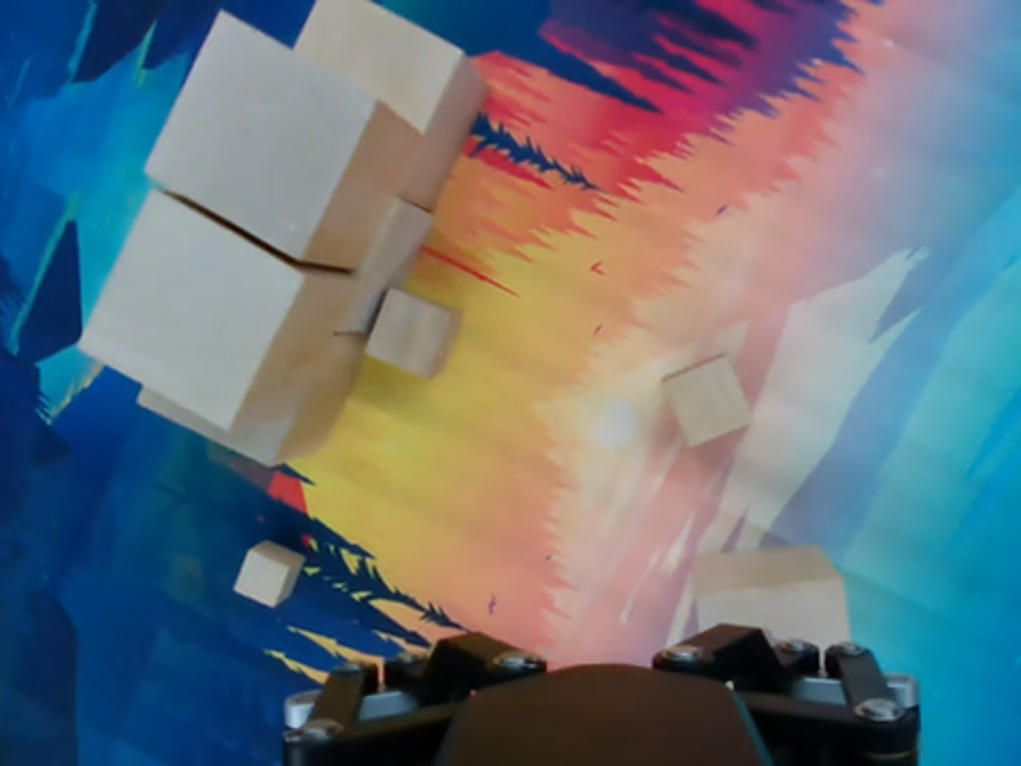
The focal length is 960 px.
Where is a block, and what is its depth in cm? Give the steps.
Pixel: (283, 150)
Opposite edges: (242, 228), (329, 70)
Size in pixels = sqrt((329 - 242)^2 + (228 - 70)^2) = 180 px
Physical size ≈ 5.2 cm
Distance = focal length * physical size / size in pixels = 960 * 5.2 / 180 = 27.7 cm
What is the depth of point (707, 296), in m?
0.36
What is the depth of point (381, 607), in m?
0.39
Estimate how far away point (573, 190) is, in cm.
36.1
